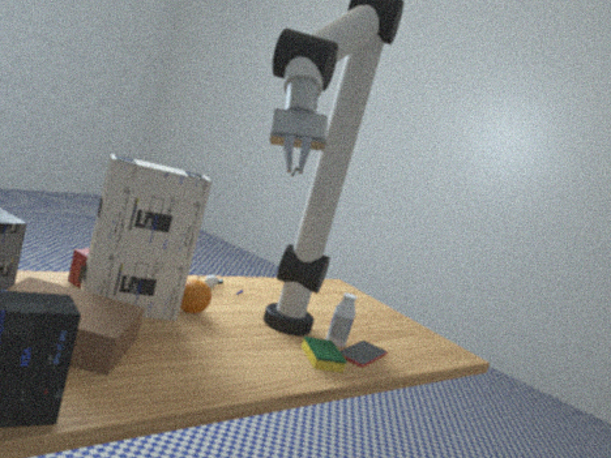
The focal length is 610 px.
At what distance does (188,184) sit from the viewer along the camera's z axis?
1168 millimetres

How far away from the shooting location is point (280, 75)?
1094mm

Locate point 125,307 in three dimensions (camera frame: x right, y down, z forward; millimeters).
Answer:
(-309, 136, 1068)

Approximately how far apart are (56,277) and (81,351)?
0.397 meters

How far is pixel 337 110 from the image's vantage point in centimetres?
124.0

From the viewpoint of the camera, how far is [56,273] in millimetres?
1311

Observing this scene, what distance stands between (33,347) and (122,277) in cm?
42.7

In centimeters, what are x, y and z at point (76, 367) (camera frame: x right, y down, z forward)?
(-35.1, 21.3, 94.8)

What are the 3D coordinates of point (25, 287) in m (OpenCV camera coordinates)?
(-0.462, 0.098, 1.032)

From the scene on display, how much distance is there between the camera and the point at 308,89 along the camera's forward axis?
3.374 ft

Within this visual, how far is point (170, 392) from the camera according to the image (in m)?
0.954

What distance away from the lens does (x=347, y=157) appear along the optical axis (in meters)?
1.267

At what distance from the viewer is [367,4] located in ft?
3.849

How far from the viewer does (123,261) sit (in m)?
1.164
